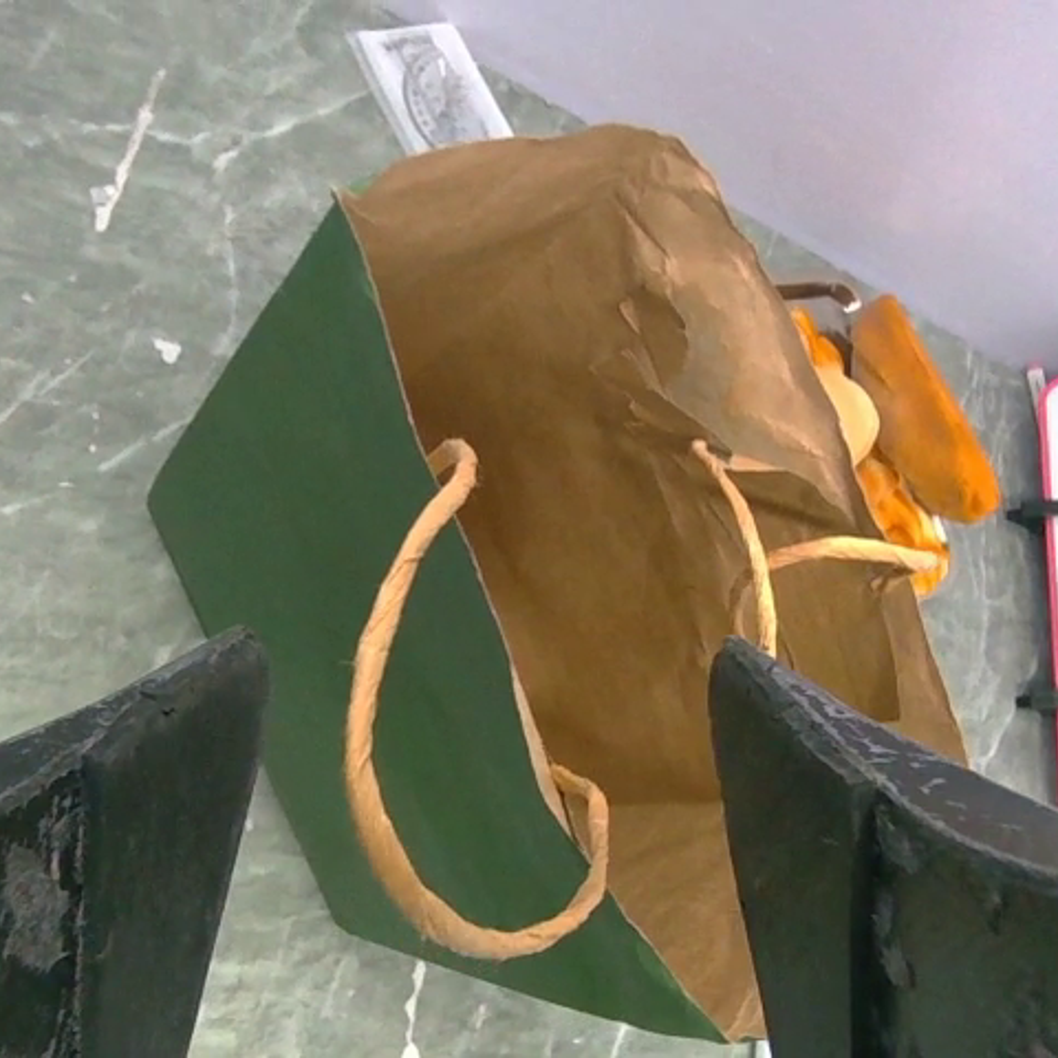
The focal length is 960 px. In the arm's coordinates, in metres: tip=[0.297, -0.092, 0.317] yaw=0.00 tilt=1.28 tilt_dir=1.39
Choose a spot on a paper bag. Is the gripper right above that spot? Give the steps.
Paper bag: pixel (296, 508)
Where the gripper would land: (133, 784)
Error right in the image: about 0.010 m
Error up in the image: about 0.073 m
Image right, in the arm's axes = (cos(yaw), sin(yaw)) = (cos(0.00), sin(0.00)) = (1.000, 0.000)
Image up, in the arm's axes = (-sin(yaw), cos(yaw)) = (0.000, 1.000)
Move = error right * image right + error up * image up = 0.010 * (1.000, 0.000) + 0.073 * (0.000, 1.000) = (0.010, 0.073) m
Target = tip + move = (0.297, -0.092) + (0.010, 0.073) = (0.307, -0.019) m
Length of the move = sqrt(0.010^2 + 0.073^2) = 0.074 m
Lined up (within 0.02 m)? 0.074 >= 0.02, so no
